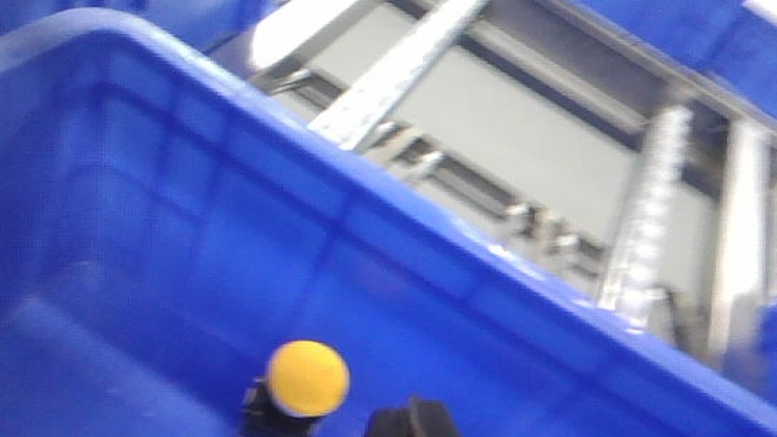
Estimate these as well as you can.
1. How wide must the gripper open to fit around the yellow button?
1.5 inches.
